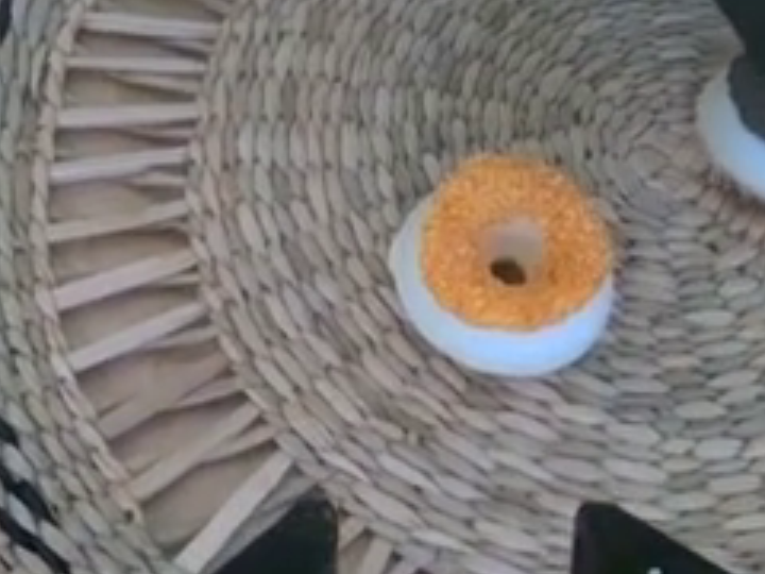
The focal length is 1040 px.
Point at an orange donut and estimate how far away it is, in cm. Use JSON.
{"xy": [514, 240], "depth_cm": 22.7}
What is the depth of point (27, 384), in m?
0.228
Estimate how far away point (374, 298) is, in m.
0.239
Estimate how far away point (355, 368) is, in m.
0.232
